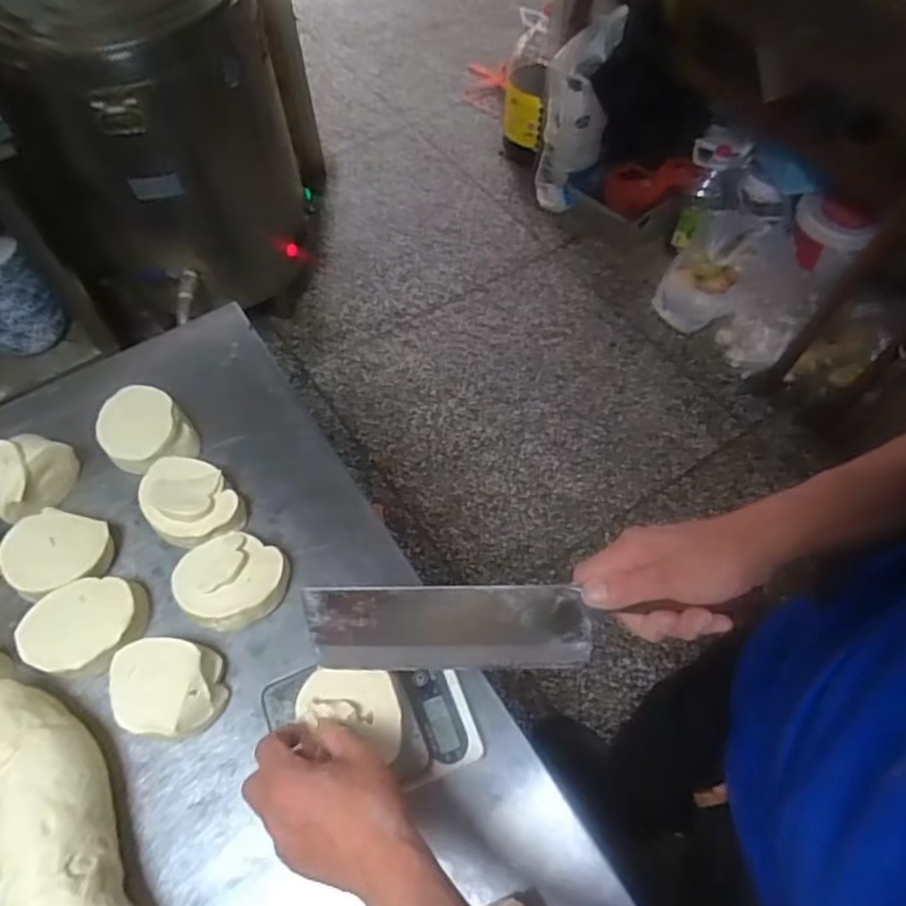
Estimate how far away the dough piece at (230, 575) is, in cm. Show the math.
Edges: (170, 580), (289, 580)
Actual size ≈ 11.9 cm
Size in pixels = 289 − 170 = 119 px
Focal length ≈ 680 px
Distance = focal length × actual size / size in pixels = 680 × 11.9 / 119 = 68.0 cm
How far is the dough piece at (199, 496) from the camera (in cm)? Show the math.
Edges: (138, 503), (245, 503)
Actual size ≈ 11.5 cm
Size in pixels = 245 − 138 = 107 px
Distance = focal length × actual size / size in pixels = 680 × 11.5 / 107 = 73.1 cm
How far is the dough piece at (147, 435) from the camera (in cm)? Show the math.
Edges: (95, 435), (198, 435)
Actual size ≈ 11.7 cm
Size in pixels = 198 − 95 = 103 px
Distance = focal length × actual size / size in pixels = 680 × 11.7 / 103 = 77.2 cm
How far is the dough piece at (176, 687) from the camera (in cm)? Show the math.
Edges: (108, 690), (229, 690)
Actual size ≈ 11.1 cm
Size in pixels = 229 − 108 = 121 px
Distance = focal length × actual size / size in pixels = 680 × 11.1 / 121 = 62.4 cm
